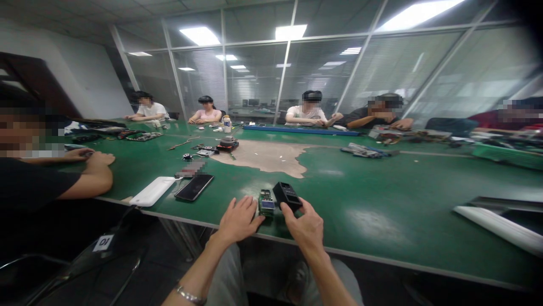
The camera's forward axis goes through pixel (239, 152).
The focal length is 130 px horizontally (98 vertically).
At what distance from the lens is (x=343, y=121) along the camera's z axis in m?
2.117

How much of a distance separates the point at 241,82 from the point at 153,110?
21.390 ft

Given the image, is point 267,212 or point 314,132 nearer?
point 267,212

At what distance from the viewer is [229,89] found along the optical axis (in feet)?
24.177

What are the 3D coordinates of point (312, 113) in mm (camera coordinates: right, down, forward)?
(956, -675, 1725)

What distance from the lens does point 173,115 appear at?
287.8 centimetres

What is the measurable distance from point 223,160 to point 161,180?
321mm

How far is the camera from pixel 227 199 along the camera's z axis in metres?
0.442

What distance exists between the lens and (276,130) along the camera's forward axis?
137.5cm

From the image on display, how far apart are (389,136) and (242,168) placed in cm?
137.2

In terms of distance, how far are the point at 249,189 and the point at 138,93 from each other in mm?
2968

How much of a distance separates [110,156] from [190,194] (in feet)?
2.141

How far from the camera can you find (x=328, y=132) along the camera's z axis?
4.312ft

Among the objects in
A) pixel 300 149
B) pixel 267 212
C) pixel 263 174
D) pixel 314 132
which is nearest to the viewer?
pixel 267 212

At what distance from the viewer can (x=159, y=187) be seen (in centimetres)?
46.6

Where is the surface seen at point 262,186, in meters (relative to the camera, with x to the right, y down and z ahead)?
(0.089, 0.176, 0.515)

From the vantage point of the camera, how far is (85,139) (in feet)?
3.758

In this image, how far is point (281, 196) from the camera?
0.375 m

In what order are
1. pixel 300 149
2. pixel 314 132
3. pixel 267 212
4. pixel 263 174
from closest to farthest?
pixel 267 212, pixel 263 174, pixel 300 149, pixel 314 132

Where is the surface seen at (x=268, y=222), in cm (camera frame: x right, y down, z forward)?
(8.2, 26.2, 37.3)

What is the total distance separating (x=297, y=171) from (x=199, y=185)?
462mm

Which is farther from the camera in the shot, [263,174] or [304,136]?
[304,136]
